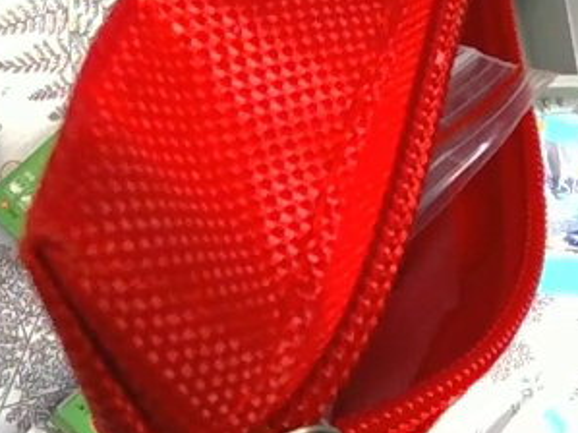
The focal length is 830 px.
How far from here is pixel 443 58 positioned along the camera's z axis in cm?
8.1

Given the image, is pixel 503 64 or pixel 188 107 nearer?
pixel 188 107

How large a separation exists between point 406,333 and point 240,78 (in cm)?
4.6

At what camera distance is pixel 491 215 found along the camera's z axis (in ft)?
0.372

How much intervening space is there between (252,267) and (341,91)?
1.7 cm

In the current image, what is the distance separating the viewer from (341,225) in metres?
0.068

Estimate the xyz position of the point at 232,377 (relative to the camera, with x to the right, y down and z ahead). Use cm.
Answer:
(-0.4, 1.2, 6.3)

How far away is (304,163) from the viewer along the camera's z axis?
0.068 meters

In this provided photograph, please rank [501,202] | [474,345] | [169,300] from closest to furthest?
[169,300], [474,345], [501,202]

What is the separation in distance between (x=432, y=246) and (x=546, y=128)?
0.351 metres

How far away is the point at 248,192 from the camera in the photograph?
0.215 ft

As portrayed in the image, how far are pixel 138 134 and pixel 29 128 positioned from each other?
0.326m

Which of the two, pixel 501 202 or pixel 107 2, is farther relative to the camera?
pixel 107 2

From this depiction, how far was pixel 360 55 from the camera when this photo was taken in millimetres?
73

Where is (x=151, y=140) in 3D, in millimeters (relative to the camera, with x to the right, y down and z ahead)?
(-10, -6, 64)

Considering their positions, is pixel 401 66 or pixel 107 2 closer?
pixel 401 66

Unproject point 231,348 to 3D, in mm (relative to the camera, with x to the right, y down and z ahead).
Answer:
(-4, 10, 63)

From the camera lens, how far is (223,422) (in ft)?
0.208

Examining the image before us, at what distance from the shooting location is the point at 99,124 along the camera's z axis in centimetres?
6.3

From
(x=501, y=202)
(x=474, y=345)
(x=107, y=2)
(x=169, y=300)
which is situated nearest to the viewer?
(x=169, y=300)

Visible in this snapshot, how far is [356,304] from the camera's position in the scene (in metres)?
0.071

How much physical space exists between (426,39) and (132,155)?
32 mm
